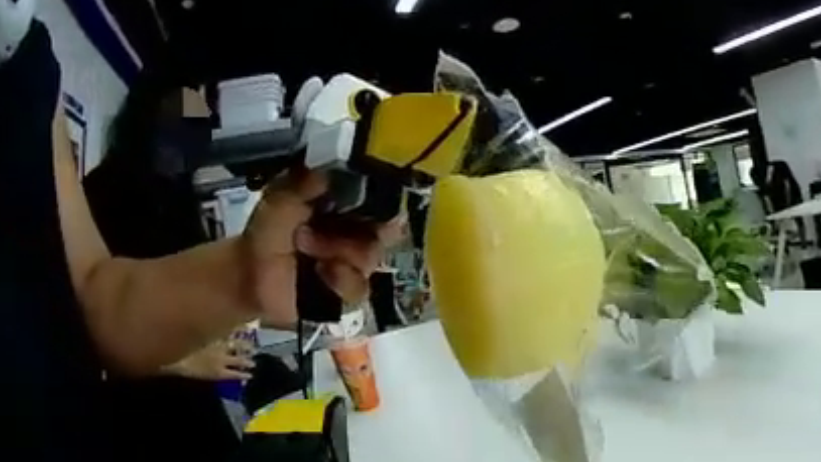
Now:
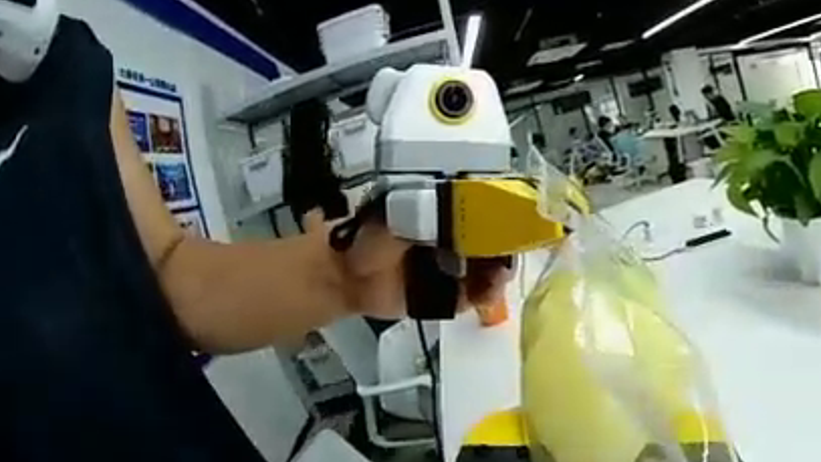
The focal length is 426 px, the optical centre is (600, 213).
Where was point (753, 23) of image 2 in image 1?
[627, 134]
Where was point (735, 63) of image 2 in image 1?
[607, 172]
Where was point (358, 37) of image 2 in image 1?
[252, 106]
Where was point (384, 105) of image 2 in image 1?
moved
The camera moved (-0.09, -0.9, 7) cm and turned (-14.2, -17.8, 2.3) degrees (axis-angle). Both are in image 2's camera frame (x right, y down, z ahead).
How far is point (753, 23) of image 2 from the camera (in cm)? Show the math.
In image 1: (627, 134)
Lens distortion: too large to triangulate
Depth by eye ≈ 501.1 cm
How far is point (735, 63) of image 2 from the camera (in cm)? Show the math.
In image 1: (607, 172)
Lens distortion: too large to triangulate
Depth by eye ≈ 503.7 cm
